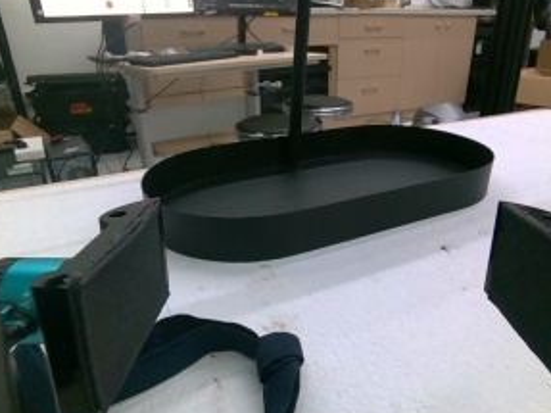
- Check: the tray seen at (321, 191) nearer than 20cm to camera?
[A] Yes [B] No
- [B] No
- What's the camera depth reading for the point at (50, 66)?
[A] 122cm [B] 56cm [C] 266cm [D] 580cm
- [C] 266cm
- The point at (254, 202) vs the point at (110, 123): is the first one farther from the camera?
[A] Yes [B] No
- [B] No
